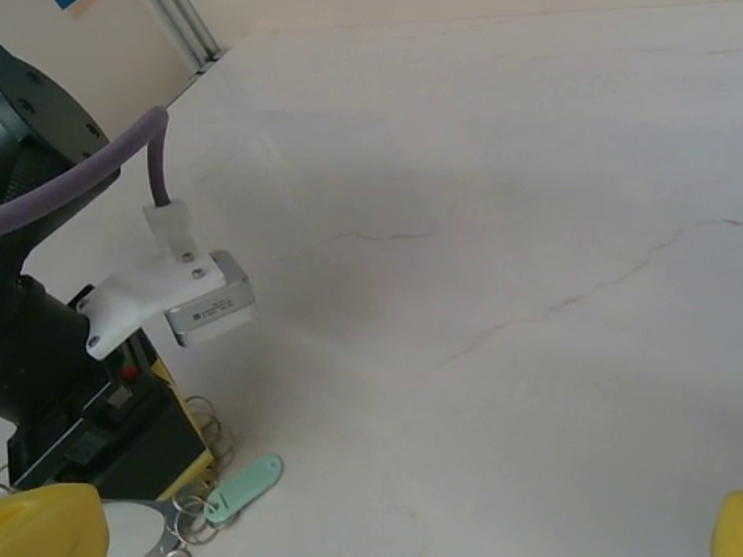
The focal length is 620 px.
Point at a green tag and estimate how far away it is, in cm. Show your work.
Pixel: (237, 491)
Opposite edges: (205, 518), (278, 458)
Span in pixels = √((278 − 205)² + (518 − 458)²) = 94 px
Actual span ≈ 5.0 cm
Depth = focal length × actual span / span in pixels = 620 × 5.0 / 94 = 33.0 cm
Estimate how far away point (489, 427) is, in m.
0.313
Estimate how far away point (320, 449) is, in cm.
34.2
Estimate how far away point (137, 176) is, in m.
0.663
